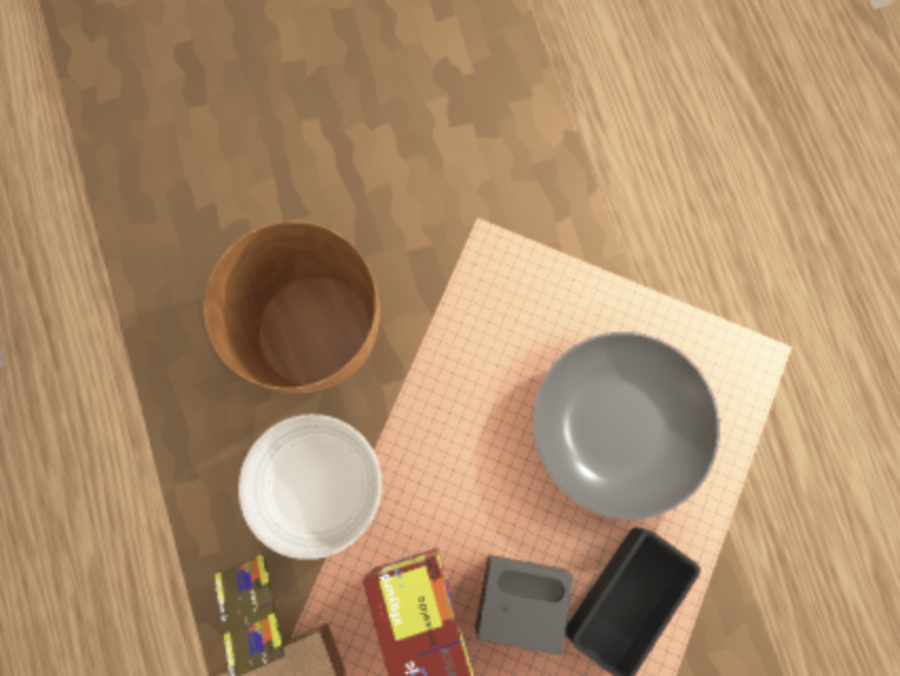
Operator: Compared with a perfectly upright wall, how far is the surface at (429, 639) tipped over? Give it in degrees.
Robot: 90
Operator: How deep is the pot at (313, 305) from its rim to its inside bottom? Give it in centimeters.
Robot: 11.5
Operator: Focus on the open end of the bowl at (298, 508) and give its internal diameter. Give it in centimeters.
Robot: 12.3
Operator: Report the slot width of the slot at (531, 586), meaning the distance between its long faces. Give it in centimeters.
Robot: 2.0
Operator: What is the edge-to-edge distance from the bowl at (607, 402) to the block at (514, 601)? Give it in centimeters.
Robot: 5.7
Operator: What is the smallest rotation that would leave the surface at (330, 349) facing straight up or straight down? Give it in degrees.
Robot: 0
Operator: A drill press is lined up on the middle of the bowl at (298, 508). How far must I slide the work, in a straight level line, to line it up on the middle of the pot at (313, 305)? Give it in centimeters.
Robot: 14.9
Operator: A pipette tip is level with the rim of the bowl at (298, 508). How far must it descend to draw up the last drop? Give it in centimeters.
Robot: 3.5
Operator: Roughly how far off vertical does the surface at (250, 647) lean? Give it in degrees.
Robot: 60
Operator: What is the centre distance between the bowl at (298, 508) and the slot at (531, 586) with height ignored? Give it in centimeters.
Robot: 21.4
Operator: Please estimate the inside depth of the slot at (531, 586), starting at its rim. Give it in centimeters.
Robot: 1.0
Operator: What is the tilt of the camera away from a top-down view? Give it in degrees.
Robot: 11
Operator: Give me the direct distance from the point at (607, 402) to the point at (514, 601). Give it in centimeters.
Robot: 20.7
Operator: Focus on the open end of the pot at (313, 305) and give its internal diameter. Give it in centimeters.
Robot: 14.1
